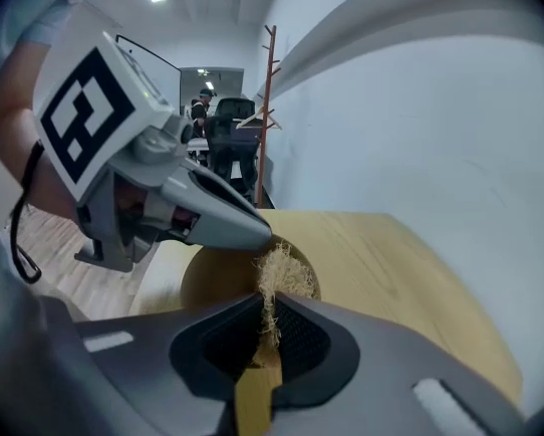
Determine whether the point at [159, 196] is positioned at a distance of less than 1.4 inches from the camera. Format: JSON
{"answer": false}
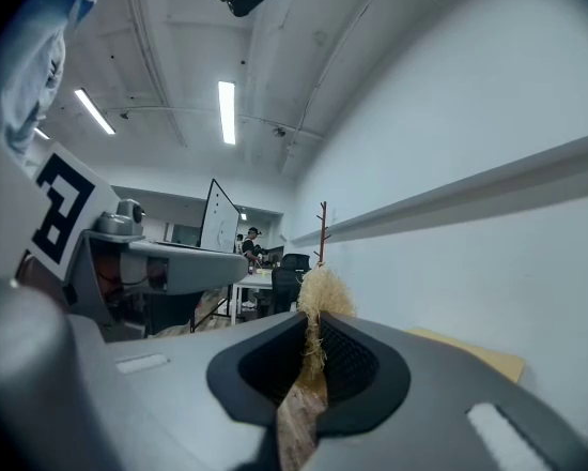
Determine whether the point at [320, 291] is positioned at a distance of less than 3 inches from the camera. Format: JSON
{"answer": false}
